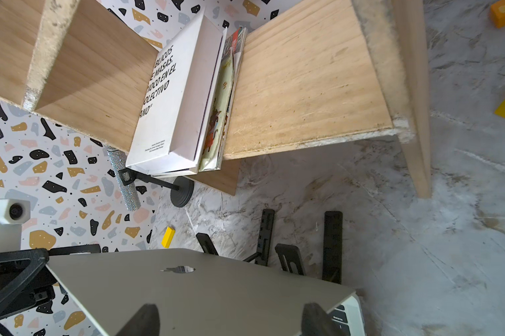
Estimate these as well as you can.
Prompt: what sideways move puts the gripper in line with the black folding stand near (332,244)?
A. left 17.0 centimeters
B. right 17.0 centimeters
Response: B

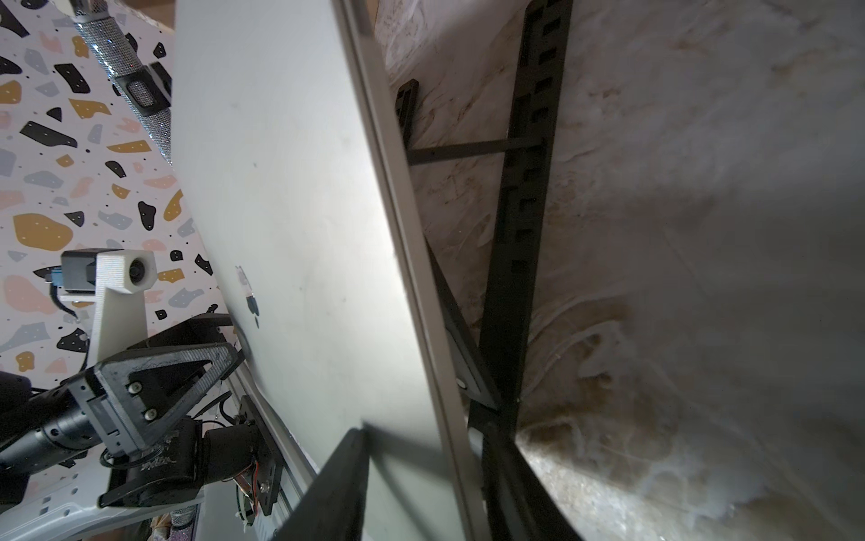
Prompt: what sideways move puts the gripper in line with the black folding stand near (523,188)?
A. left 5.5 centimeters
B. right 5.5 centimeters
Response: B

